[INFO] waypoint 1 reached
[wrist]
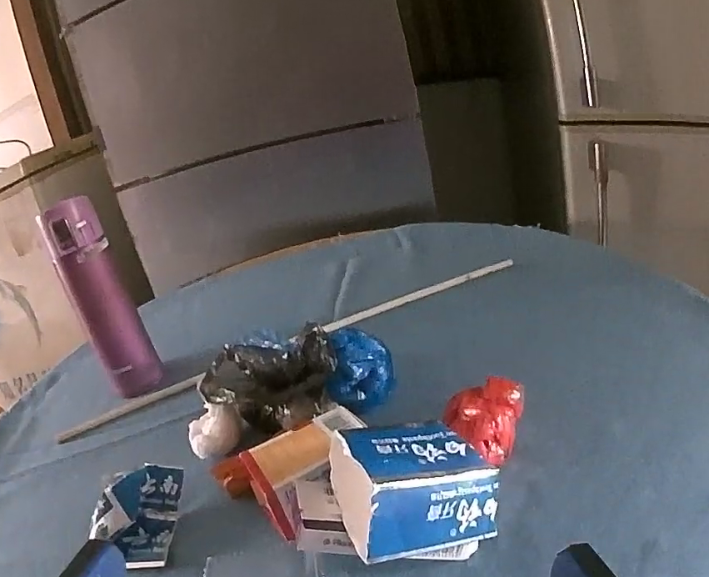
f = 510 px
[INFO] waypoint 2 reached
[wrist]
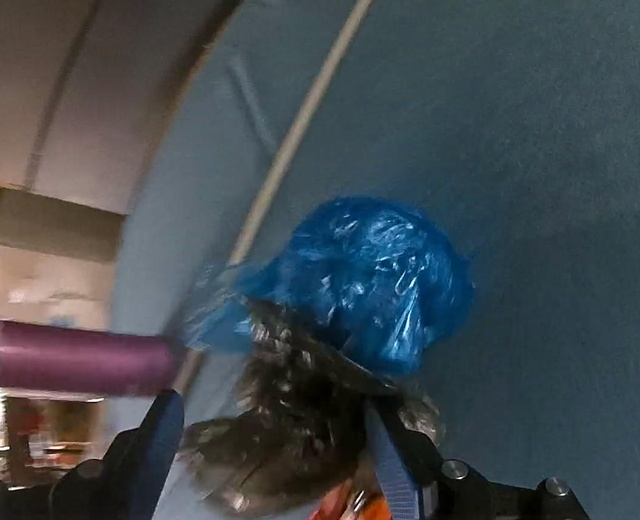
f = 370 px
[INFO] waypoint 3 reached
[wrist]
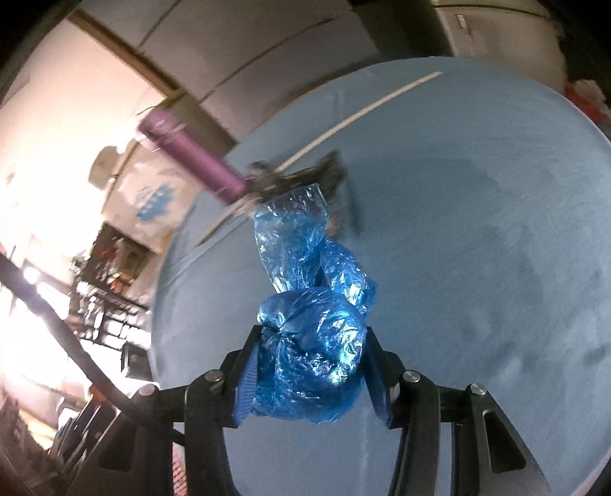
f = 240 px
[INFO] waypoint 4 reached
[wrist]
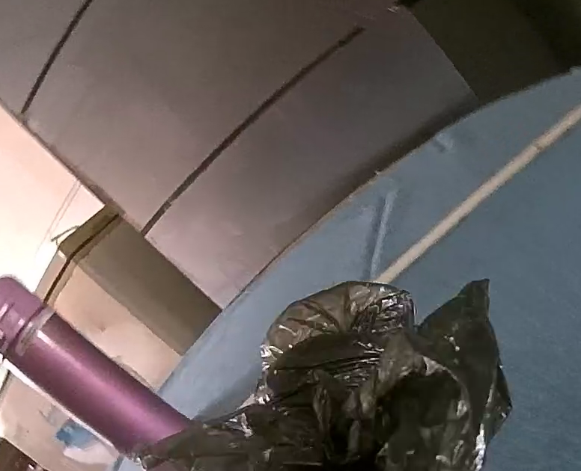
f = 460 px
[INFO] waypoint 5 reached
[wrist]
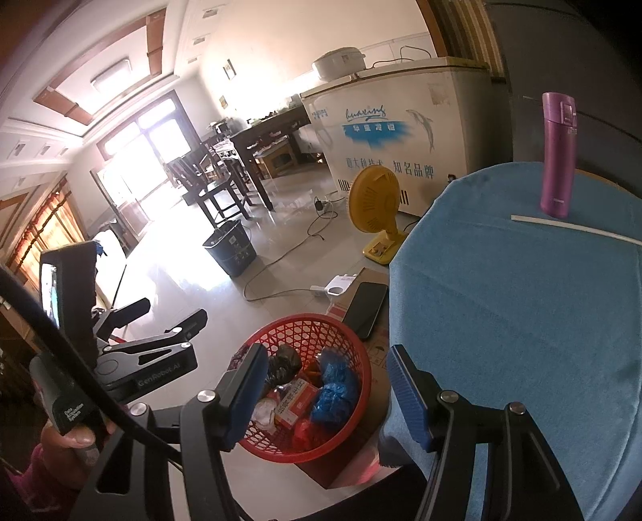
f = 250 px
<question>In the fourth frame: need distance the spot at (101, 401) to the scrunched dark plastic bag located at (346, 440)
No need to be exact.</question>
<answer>~289 millimetres</answer>
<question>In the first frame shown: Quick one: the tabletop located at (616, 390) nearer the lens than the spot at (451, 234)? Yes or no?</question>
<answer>Yes</answer>
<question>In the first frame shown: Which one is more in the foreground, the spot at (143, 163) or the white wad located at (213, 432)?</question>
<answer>The white wad located at (213, 432)</answer>
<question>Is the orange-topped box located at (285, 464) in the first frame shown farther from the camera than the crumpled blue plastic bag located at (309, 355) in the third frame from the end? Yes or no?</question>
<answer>Yes</answer>
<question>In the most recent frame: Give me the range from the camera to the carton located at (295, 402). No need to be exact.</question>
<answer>~298 millimetres</answer>
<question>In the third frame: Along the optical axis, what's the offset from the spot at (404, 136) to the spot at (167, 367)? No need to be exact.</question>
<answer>~69 millimetres</answer>
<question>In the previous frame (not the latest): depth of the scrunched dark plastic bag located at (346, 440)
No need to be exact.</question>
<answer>~89 millimetres</answer>
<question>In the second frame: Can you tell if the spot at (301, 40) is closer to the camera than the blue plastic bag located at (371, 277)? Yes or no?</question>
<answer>No</answer>
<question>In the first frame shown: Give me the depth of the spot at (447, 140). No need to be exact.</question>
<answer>~1398 millimetres</answer>
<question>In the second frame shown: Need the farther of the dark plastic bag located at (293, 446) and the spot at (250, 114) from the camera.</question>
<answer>The spot at (250, 114)</answer>
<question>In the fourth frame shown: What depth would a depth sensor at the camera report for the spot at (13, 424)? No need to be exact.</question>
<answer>~1301 millimetres</answer>
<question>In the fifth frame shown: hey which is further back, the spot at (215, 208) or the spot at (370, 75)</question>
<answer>The spot at (215, 208)</answer>
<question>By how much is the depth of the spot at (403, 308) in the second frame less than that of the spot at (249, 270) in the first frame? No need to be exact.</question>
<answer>646 millimetres</answer>
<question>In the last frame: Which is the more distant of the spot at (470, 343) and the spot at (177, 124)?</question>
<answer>The spot at (177, 124)</answer>
